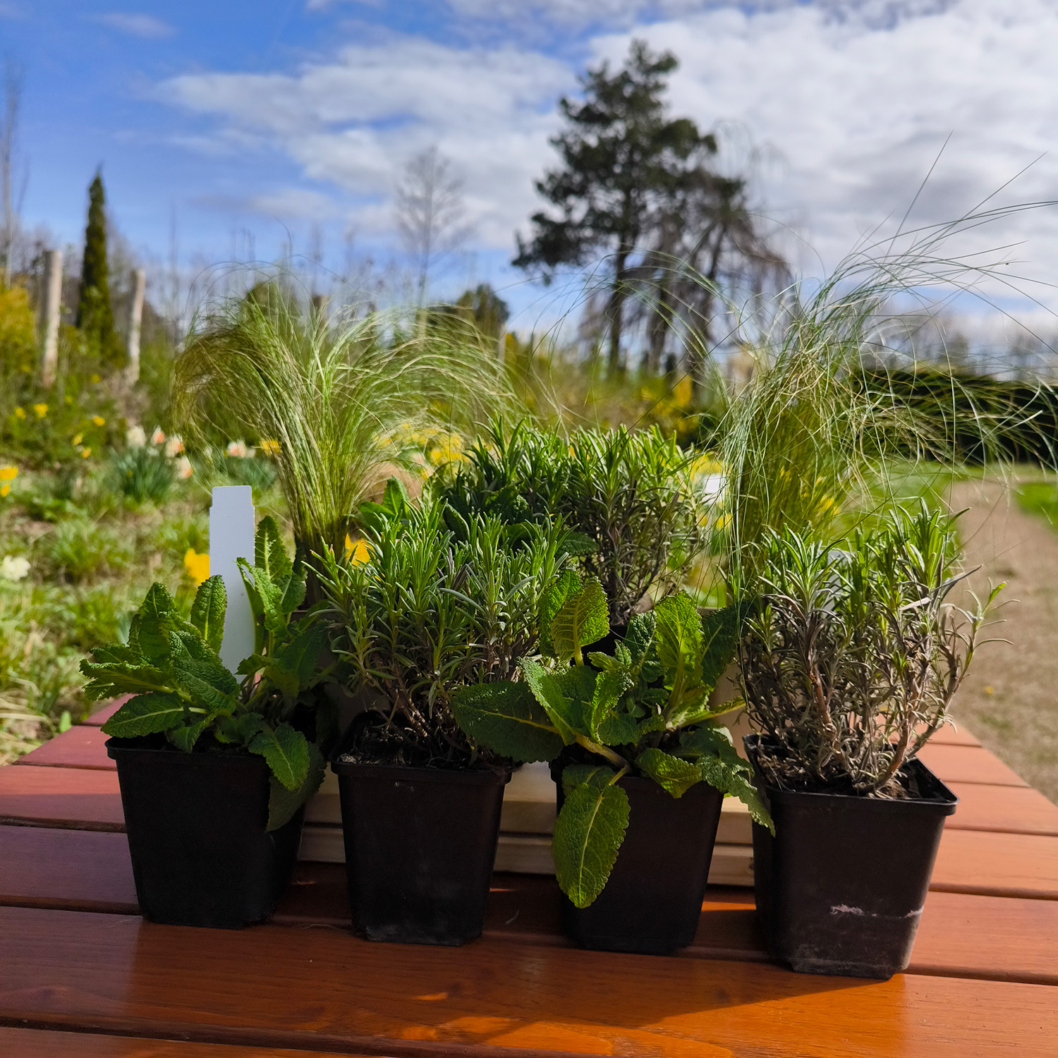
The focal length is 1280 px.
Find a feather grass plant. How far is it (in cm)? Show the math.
Location: (332, 396)
Edge pixels: (173, 386), (513, 405)
Size in the image = sqrt((513 - 173)^2 + (405 - 386)^2) = 341 px
Real size ≈ 21.9 cm
Depth = focal length * real size / size in the image = 1280 * 21.9 / 341 = 82.2 cm
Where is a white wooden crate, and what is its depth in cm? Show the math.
Location: (530, 831)
Edge pixels: (305, 818), (749, 840)
Size in the image = sqrt((749 - 305)^2 + (840 - 818)^2) = 445 px
Real size ≈ 23.3 cm
Depth = focal length * real size / size in the image = 1280 * 23.3 / 445 = 67.0 cm
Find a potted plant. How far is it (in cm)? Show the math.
Location: (850, 734)
Edge pixels: (835, 973), (882, 518)
Size in the image = sqrt((882 - 835)^2 + (973 - 518)^2) = 457 px
Real size ≈ 21.3 cm
Depth = focal length * real size / size in the image = 1280 * 21.3 / 457 = 59.7 cm
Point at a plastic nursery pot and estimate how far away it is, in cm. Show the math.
Location: (848, 873)
Edge pixels: (791, 966), (917, 761)
Size in the image = sqrt((917 - 791)^2 + (966 - 761)^2) = 241 px
Real size ≈ 11.3 cm
Depth = focal length * real size / size in the image = 1280 * 11.3 / 241 = 60.0 cm
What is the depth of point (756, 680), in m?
0.61
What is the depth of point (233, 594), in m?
0.66
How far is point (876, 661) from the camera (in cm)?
59.2
